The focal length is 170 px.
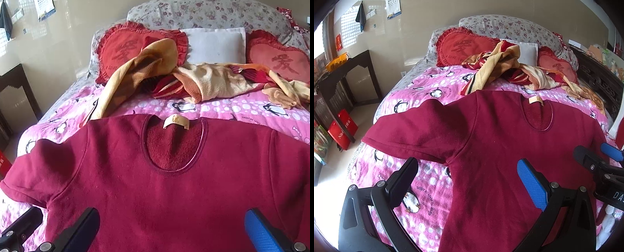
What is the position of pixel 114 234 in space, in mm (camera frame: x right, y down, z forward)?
(-57, 142, 196)

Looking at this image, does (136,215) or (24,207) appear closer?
(136,215)

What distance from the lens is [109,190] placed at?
247mm

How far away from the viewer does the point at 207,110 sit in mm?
323

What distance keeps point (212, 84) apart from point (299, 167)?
0.232 m

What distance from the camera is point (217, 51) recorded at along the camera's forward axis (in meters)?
0.657

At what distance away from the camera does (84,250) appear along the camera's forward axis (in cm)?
7.3

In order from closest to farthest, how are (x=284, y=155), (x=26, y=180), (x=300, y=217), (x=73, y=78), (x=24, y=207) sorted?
(x=300, y=217)
(x=284, y=155)
(x=24, y=207)
(x=26, y=180)
(x=73, y=78)

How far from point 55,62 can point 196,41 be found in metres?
1.197

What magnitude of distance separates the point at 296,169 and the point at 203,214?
0.468 ft

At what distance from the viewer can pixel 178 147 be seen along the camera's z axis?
10.14 inches

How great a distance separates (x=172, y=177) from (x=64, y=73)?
1.468 metres

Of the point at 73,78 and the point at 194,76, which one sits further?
the point at 73,78

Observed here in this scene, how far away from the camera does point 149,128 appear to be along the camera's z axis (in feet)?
0.962

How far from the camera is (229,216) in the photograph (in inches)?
7.14

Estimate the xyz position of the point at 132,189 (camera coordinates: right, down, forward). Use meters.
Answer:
(-0.034, 0.093, 0.244)

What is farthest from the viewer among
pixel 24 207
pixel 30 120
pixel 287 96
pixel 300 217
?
pixel 30 120

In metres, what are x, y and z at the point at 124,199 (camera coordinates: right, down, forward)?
(-0.046, 0.104, 0.236)

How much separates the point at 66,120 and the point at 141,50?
0.452m

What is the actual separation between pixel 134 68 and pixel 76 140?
186 mm

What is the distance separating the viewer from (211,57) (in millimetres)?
657

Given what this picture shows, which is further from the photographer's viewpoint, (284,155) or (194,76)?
(194,76)

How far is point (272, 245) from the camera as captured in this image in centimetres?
5.6
